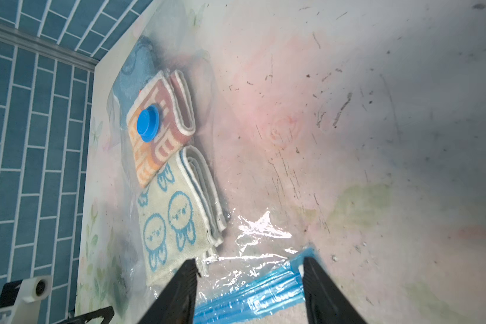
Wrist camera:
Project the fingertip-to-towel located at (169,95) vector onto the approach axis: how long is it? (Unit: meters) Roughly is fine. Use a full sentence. The axial distance from the jaws to the towel located at (169,95) is 0.23 m.
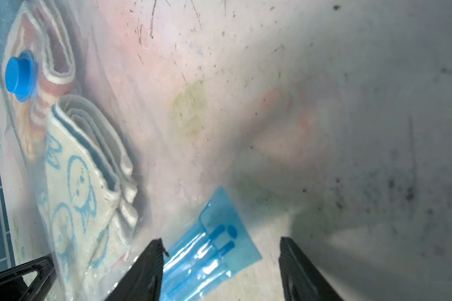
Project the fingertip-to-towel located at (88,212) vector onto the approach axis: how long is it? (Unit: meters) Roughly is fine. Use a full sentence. The axial distance from the jaws to the towel located at (88,212) is 0.06 m.
